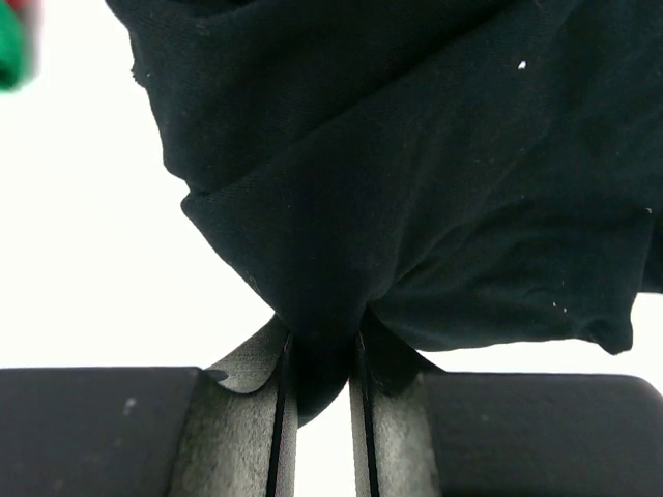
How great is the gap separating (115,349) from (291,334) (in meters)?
0.22

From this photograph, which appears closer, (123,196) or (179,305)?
(123,196)

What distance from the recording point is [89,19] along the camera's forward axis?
0.20 m

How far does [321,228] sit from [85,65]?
0.19m

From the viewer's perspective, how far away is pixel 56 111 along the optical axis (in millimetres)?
219

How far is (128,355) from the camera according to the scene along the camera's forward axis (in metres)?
0.27

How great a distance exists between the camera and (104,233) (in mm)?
242

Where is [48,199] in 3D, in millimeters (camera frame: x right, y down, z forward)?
(-169, -31, 239)

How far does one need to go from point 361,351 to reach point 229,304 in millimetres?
170

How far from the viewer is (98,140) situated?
0.22 metres

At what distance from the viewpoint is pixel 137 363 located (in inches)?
10.86

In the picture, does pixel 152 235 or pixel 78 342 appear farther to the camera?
pixel 78 342

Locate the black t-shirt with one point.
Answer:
(414, 186)

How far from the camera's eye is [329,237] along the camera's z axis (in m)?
0.10

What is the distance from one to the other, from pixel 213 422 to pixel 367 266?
70mm

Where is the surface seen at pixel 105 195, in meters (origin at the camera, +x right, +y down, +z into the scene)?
(-0.131, -0.032, 0.233)

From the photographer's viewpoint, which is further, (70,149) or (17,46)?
(70,149)

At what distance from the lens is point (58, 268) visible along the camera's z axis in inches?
10.08
